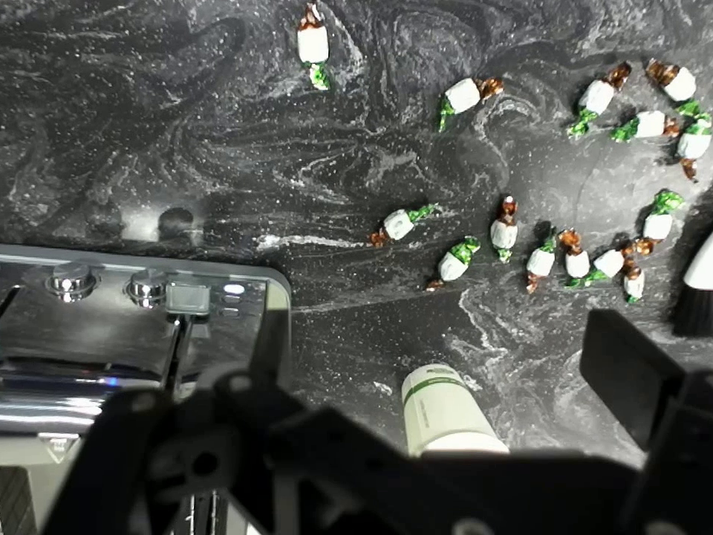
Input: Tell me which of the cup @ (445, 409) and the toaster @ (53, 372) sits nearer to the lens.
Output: Closer: the toaster
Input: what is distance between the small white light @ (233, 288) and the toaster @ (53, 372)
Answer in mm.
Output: Around 137 mm.
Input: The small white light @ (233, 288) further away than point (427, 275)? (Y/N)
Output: N
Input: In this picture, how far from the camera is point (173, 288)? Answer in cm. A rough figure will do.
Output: 39 cm from the camera.
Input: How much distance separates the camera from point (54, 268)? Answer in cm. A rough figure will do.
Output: I'd say 41 cm.
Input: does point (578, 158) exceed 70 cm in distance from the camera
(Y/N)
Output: N
